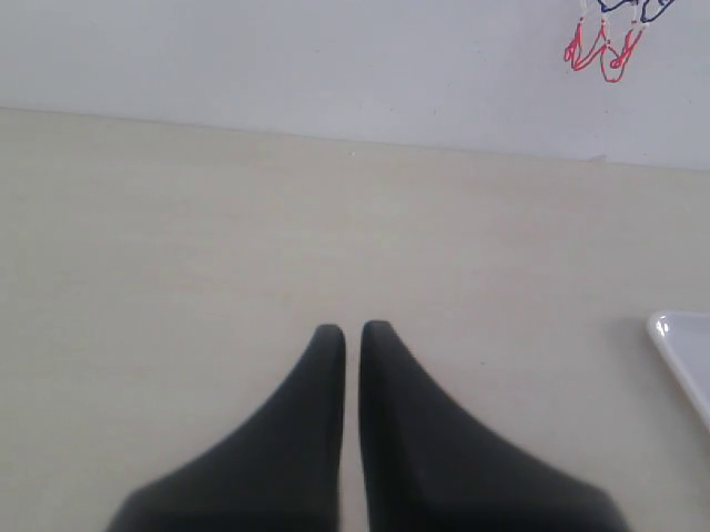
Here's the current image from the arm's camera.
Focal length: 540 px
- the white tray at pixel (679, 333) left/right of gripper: right
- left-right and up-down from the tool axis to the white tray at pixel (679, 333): 25.0 centimeters to the right / 14.4 centimeters down
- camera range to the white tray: 42.5 centimeters
